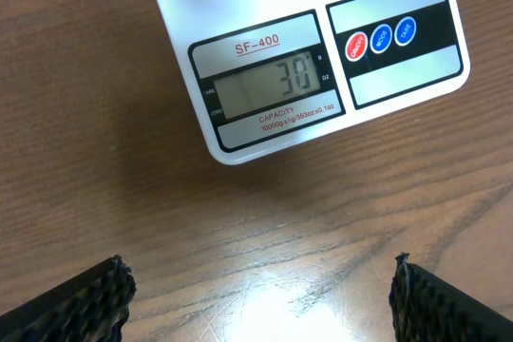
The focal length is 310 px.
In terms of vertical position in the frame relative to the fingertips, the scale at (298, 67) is further up.
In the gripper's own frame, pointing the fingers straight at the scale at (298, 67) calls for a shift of 1.8 cm right and 5.0 cm up.
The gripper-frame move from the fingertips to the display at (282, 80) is 1.0 cm right, 4.5 cm up and 9.0 cm forward.
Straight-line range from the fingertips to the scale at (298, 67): 10.7 cm.
